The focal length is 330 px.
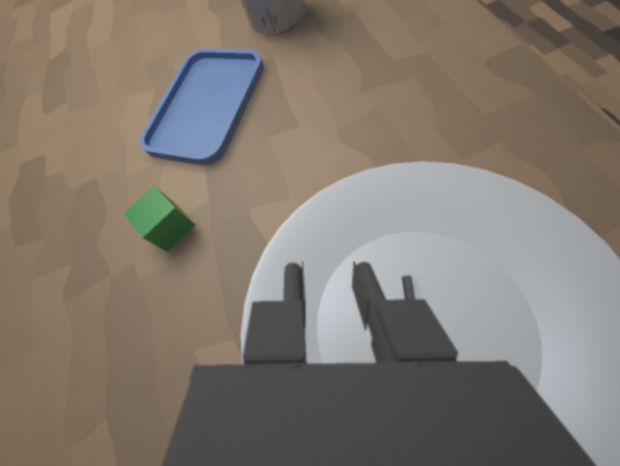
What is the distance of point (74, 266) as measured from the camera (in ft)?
1.030

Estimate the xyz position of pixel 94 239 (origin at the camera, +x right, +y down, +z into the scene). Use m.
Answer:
(-0.221, 0.006, 0.322)

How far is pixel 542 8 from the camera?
3.670ft

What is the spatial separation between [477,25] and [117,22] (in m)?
0.498

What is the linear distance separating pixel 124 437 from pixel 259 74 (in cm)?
36.4

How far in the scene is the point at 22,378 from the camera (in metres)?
0.279

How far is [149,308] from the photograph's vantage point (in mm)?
281

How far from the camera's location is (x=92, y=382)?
0.265 m

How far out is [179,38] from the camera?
42.6cm

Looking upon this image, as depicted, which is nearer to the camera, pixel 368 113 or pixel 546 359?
pixel 546 359

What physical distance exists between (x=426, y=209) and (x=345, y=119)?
12.5 centimetres

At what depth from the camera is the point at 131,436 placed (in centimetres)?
24.3

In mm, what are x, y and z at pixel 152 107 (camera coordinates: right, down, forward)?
(-192, -153, 382)

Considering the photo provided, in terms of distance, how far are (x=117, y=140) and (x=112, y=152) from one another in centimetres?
1.8

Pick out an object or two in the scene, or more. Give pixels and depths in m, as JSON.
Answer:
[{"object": "plate", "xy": [493, 300], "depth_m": 0.229}, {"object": "block", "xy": [159, 219], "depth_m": 0.270}, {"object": "tray", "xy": [202, 106], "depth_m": 0.361}]

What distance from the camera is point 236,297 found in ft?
0.883
